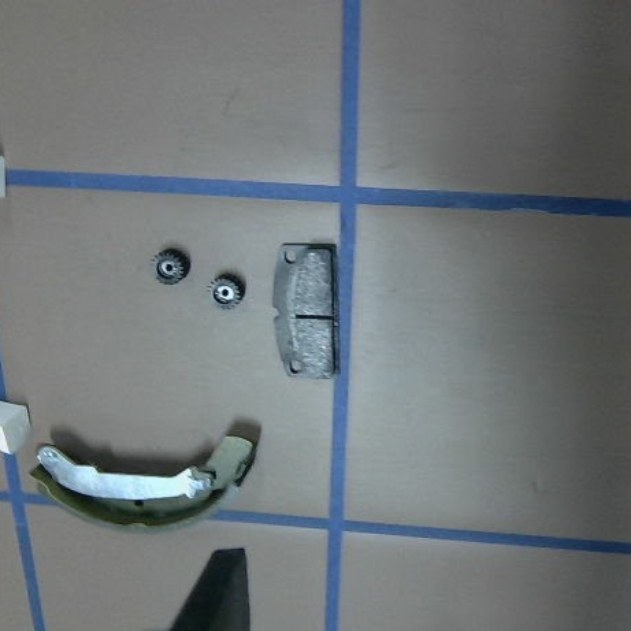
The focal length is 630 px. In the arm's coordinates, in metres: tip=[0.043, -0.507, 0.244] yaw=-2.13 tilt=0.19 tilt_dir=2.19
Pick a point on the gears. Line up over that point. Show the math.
Gears: at (169, 264)
Going straight down, the gripper lands at: (438, 307)
Offset right in the picture ≈ -0.169 m
Offset up in the picture ≈ 0.031 m
Picture right, in the arm's axes = (cos(yaw), sin(yaw)) = (cos(-2.13), sin(-2.13)) = (-0.531, -0.848)
Picture up, in the arm's axes = (-sin(yaw), cos(yaw)) = (0.848, -0.531)
Move = offset right × picture right + offset up × picture up = -0.169 × (-0.531, -0.848) + 0.031 × (0.848, -0.531) = (0.116, 0.127) m
Goal = tip + move = (0.043, -0.507) + (0.116, 0.127) = (0.159, -0.380) m
Length of the move = √(0.116² + 0.127²) = 0.172 m
Already lined up (within 0.02 m)? 0.172 ≥ 0.02, so no
